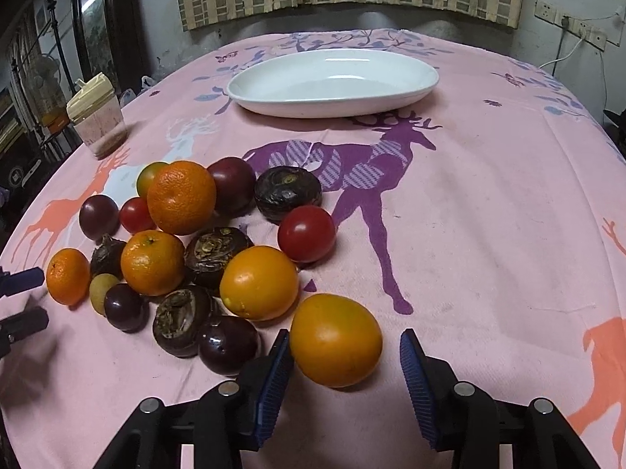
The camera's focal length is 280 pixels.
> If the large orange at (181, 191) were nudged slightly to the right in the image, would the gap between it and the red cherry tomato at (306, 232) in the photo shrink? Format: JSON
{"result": "yes"}
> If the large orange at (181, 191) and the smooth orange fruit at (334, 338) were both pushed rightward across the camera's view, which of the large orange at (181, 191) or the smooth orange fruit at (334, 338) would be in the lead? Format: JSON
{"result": "the smooth orange fruit"}
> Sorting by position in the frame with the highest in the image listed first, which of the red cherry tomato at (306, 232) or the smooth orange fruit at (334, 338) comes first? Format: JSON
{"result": "the red cherry tomato"}
